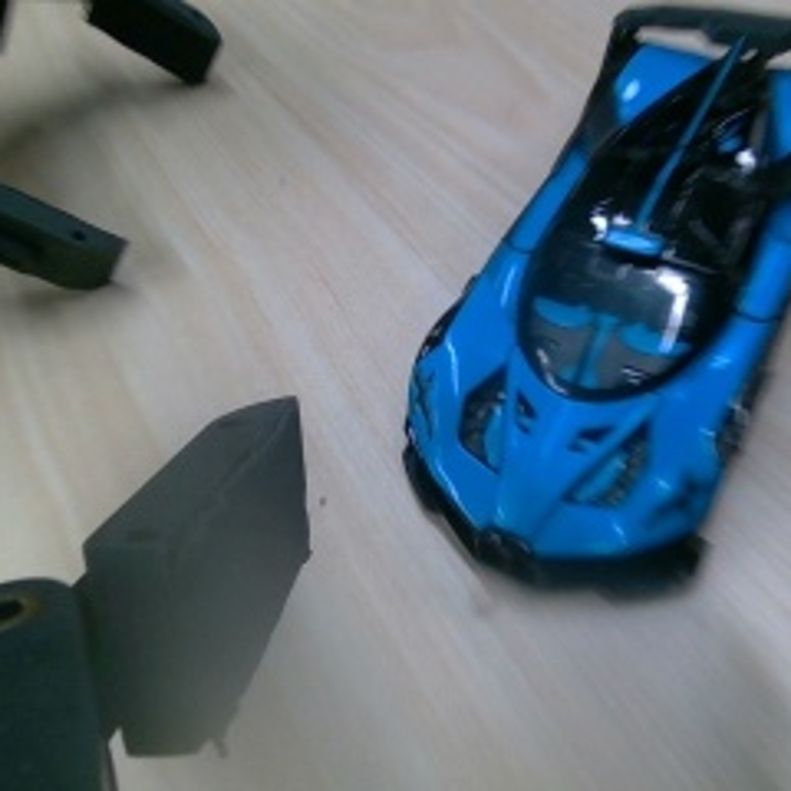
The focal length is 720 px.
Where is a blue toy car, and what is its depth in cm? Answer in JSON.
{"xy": [594, 351], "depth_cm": 14.5}
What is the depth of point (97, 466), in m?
0.178
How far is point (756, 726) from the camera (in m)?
0.128
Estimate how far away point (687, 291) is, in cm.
14.7
